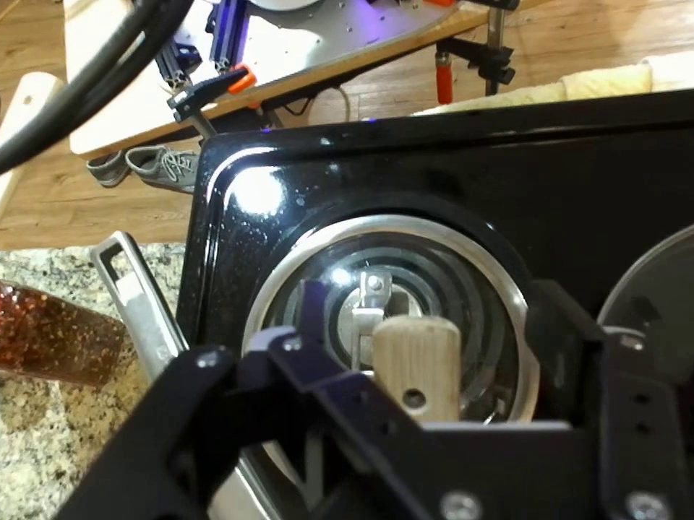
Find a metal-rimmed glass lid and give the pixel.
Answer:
(483, 266)

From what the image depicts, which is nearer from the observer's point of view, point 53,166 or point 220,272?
point 220,272

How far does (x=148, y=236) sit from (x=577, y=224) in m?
1.335

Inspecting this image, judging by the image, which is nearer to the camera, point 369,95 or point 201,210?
point 201,210

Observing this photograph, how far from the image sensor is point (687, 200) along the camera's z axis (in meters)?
0.325

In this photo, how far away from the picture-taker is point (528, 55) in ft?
4.701

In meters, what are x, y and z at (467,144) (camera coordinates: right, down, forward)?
(0.082, -0.079, 0.364)

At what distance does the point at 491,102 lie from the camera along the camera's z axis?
17.30 inches

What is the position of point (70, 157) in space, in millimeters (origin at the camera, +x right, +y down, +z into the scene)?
(-863, -320, 1634)

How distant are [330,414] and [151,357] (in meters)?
0.171

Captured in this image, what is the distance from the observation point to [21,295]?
1.110 feet

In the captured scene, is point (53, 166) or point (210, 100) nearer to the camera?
point (210, 100)

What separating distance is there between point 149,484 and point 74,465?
393mm

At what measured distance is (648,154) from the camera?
338 mm

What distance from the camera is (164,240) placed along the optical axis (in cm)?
145.4

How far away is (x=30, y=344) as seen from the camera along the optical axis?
34.1 centimetres

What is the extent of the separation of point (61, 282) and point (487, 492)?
0.476 metres

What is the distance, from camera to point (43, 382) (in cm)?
43.6
